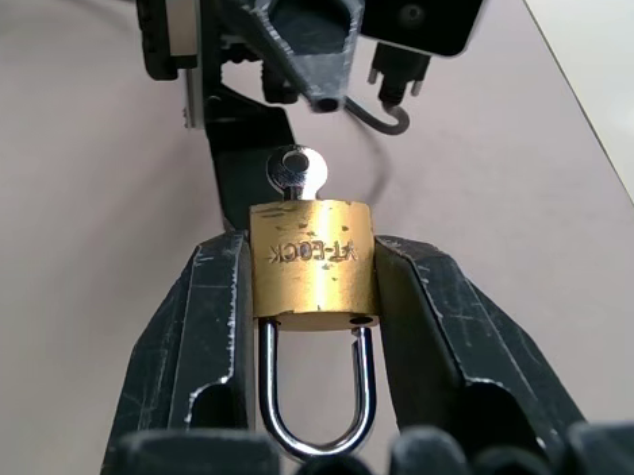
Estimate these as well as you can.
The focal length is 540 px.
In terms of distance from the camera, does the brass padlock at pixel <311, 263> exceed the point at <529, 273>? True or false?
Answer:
False.
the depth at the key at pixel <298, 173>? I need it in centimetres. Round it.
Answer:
12 centimetres.
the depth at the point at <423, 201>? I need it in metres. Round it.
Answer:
0.28 metres.
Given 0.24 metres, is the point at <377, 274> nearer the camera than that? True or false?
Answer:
True.
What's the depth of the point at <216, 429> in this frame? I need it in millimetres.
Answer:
61 millimetres.
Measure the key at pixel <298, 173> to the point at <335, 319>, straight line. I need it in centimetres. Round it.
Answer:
3 centimetres.
